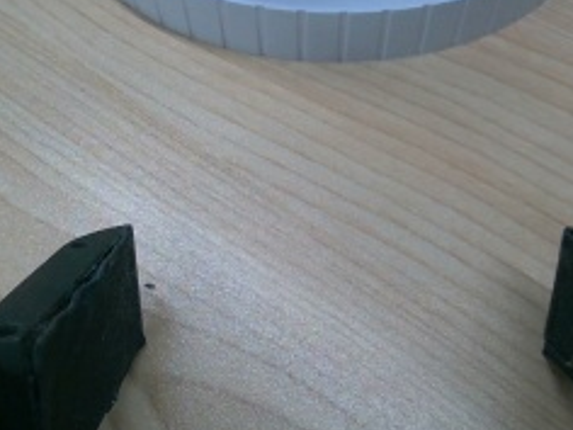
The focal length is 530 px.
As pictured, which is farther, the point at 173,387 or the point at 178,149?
the point at 178,149

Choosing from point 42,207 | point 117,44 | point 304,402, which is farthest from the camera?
point 117,44

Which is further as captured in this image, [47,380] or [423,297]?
[423,297]

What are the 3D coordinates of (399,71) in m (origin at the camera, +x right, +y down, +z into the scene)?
(0.029, -0.036, 0.134)

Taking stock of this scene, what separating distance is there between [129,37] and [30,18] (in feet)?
0.099

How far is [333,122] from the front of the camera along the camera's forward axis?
12.6 centimetres

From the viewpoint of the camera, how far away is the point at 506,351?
0.098 metres

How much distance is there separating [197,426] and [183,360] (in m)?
0.012

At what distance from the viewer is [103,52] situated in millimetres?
140

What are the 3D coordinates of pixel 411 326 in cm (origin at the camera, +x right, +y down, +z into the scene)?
(2.4, 2.2, 10.1)

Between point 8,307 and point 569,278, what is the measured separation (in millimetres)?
80

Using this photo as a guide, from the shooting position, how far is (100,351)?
0.076 metres

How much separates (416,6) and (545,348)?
0.081 metres

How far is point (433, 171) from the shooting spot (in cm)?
11.8

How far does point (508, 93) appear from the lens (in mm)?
130

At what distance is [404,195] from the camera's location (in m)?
0.115

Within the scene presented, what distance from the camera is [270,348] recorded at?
0.326 feet

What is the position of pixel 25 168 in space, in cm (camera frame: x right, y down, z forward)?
(-6.0, -1.1, 12.1)

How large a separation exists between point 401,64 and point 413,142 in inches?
0.98

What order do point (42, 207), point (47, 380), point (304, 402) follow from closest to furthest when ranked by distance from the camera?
point (47, 380), point (304, 402), point (42, 207)

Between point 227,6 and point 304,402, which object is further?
point 227,6

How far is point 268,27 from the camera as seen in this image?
13.0 centimetres
